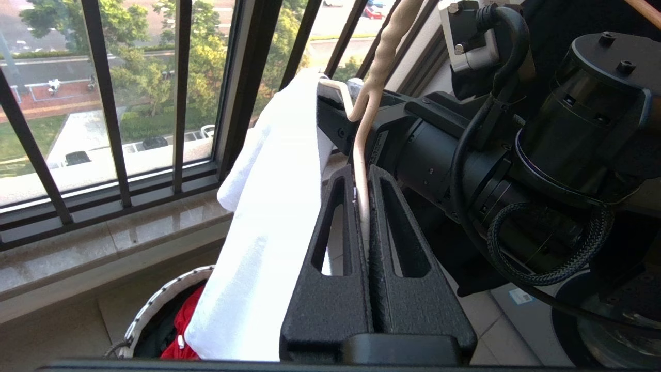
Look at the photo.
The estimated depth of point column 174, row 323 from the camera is 622 mm.
